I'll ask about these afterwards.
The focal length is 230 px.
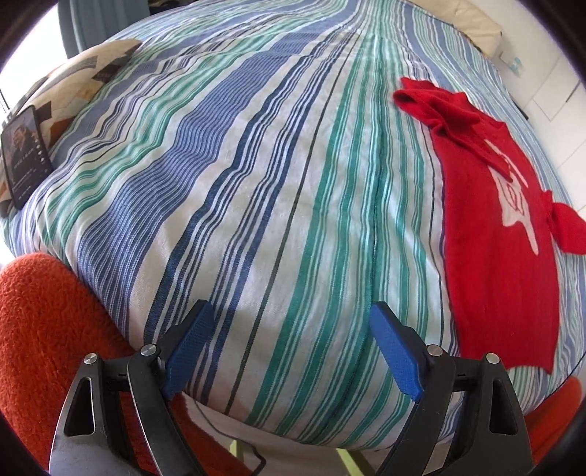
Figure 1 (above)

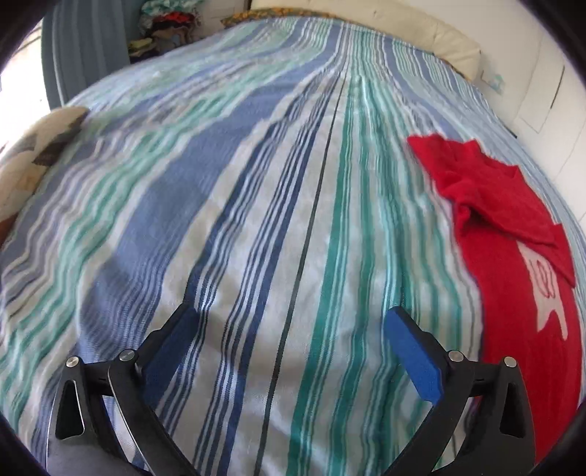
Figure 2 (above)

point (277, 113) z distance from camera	235 millimeters
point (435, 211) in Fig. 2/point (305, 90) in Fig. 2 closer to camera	Point (435, 211) in Fig. 2
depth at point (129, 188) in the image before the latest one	127 millimeters
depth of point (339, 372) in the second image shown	97 millimeters
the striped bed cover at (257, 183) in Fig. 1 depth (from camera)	150 millimeters
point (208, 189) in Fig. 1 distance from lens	142 millimeters
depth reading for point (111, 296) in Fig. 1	92 millimeters
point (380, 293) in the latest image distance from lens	121 millimeters
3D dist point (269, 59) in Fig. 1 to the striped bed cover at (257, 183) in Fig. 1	215 millimeters
